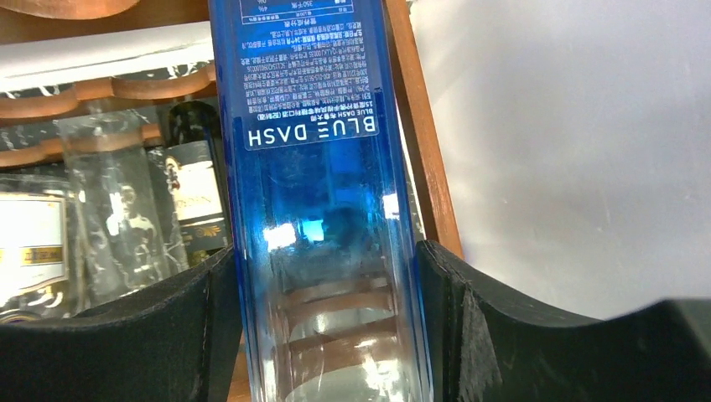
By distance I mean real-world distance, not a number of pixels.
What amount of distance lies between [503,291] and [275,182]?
0.263ft

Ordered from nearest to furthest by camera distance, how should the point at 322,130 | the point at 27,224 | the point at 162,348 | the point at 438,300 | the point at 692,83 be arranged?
the point at 162,348 < the point at 438,300 < the point at 322,130 < the point at 692,83 < the point at 27,224

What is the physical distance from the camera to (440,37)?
1.386ft

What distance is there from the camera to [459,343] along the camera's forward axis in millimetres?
85

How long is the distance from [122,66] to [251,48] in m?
0.372

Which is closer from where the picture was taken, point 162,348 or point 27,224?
point 162,348

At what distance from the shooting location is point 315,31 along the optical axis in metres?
0.133

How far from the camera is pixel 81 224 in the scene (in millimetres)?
341

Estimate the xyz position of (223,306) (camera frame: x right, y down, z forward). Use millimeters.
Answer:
(-39, 30, 106)

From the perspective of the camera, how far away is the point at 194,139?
1.119ft

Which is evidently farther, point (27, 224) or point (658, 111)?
point (27, 224)

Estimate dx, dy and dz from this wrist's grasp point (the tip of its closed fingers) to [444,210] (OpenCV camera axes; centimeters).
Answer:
(5.6, -1.4, 4.8)

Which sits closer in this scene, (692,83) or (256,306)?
(256,306)

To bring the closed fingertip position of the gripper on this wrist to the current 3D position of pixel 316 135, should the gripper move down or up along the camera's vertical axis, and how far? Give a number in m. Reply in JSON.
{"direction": "up", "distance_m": 0.042}

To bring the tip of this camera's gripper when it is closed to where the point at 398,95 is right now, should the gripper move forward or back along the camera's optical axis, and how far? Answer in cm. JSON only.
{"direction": "forward", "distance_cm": 5.5}

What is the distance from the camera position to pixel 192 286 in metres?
0.092

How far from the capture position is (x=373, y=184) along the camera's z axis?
12.9cm

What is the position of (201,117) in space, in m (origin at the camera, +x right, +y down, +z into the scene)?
(-0.146, -0.083, 0.343)

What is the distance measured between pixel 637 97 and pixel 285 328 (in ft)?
0.768

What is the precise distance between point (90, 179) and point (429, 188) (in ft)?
1.067

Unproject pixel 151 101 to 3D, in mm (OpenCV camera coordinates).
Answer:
(-168, -85, 296)

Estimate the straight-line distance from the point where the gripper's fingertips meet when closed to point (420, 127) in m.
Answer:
0.089

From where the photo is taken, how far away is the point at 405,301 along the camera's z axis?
0.124 metres

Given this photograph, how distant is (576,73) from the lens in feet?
0.817

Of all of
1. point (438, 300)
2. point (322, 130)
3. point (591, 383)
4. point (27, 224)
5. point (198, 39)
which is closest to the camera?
point (591, 383)

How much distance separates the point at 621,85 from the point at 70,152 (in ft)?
1.456
